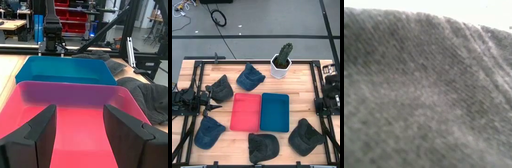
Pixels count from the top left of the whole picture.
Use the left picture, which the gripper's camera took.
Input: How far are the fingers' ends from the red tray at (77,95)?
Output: about 26.0cm
